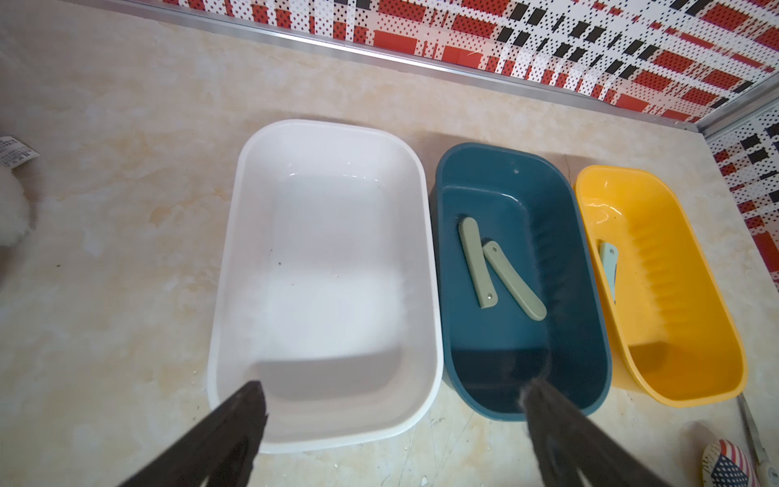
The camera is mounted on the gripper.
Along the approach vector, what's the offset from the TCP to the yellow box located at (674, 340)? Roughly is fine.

7 inches from the fingertips.

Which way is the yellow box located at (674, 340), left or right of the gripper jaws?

Right, no doubt.

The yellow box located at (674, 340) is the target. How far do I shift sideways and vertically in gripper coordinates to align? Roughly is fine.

It's 14 inches to the right and 7 inches down.

